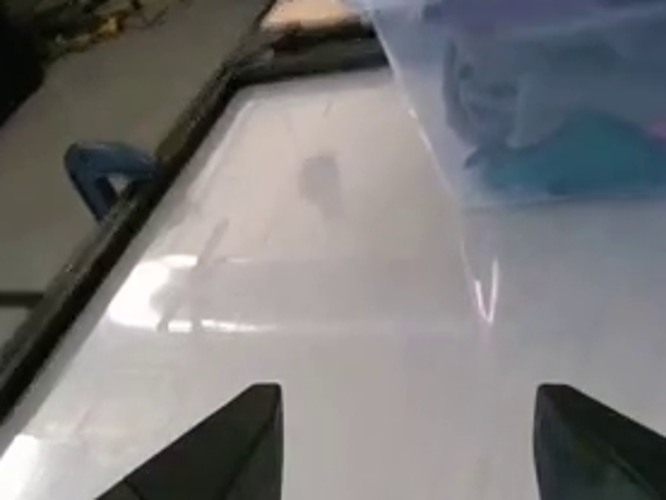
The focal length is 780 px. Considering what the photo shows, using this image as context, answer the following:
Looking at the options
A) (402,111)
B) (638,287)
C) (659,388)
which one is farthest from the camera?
(402,111)

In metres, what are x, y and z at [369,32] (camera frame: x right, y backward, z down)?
(0.031, -0.667, -0.183)

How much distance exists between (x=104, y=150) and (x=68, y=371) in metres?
0.198

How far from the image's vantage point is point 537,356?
36.3 cm

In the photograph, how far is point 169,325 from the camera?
0.480 metres

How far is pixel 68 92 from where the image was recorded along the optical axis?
11.547 feet

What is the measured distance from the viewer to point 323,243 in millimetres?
487

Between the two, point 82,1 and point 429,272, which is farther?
point 82,1

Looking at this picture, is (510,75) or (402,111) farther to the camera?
(402,111)

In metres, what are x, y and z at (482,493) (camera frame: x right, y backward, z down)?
(0.062, -0.319, 0.102)

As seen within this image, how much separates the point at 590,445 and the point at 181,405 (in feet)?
1.189

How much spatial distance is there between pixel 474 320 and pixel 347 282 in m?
0.088

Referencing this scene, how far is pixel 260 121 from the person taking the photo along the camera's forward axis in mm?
641

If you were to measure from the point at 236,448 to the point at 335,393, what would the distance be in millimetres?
313

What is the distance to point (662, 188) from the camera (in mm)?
413

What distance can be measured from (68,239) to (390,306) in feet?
7.372

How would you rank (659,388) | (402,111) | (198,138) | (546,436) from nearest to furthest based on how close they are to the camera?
(546,436), (659,388), (402,111), (198,138)

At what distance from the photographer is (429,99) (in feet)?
1.354

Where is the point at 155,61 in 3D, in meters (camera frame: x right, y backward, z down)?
(-0.767, -3.424, -0.812)

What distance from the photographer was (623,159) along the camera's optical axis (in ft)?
1.328

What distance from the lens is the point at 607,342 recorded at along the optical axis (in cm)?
35.5

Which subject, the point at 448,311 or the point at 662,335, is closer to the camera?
the point at 662,335

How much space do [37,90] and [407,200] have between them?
359.0 centimetres
